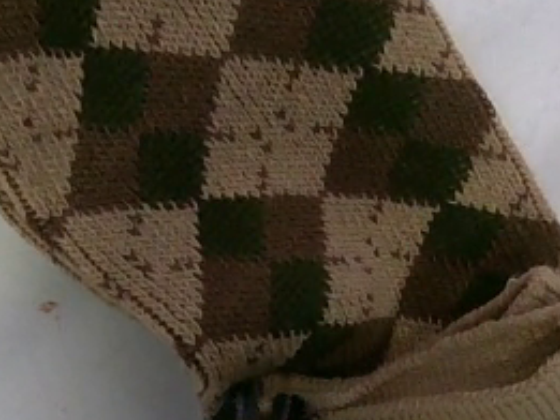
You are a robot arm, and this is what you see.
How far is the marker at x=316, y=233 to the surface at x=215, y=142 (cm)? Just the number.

Marker not visible

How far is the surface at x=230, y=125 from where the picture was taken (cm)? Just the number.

14.3

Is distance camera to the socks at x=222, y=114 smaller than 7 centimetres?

No

